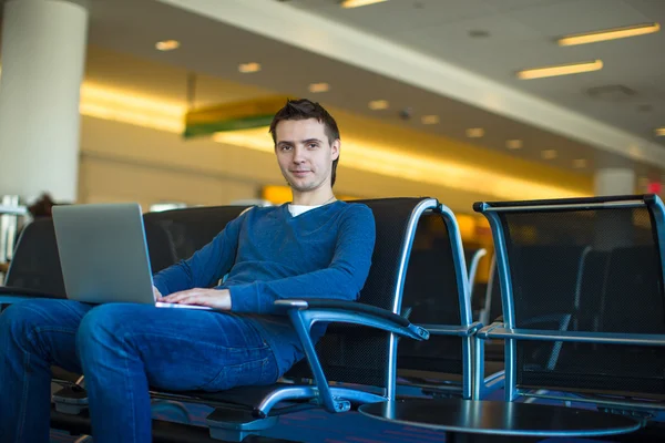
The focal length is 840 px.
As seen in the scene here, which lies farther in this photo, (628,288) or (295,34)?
(295,34)

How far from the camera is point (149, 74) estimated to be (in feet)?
35.5

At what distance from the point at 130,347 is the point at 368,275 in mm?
723

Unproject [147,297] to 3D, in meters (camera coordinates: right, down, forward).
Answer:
(-0.45, 0.19, 2.05)

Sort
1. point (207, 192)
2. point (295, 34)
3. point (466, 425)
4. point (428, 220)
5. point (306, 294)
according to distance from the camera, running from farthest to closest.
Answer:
point (207, 192)
point (295, 34)
point (428, 220)
point (306, 294)
point (466, 425)

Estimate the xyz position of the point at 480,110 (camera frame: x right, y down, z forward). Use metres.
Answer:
(1.99, -1.50, 11.34)

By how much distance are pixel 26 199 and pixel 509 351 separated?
527 cm

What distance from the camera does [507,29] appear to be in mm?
8797

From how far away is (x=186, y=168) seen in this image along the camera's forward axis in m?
13.3

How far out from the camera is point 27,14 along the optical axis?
22.5 ft

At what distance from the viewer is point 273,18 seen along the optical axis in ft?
26.9

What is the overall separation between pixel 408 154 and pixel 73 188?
35.9 ft

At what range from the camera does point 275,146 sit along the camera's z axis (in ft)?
8.36

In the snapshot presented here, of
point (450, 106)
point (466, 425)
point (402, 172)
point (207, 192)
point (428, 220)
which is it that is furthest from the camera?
point (402, 172)

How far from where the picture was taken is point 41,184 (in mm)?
6793

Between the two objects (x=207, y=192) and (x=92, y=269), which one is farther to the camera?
(x=207, y=192)

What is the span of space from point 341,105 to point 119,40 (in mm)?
3821

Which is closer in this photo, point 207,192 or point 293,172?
point 293,172

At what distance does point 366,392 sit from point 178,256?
1.08m

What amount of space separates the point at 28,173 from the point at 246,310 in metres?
5.22

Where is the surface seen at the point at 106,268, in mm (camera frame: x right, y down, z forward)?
(-569, 119, 2127)

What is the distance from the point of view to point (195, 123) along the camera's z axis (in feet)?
36.8

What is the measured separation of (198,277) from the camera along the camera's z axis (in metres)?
2.60
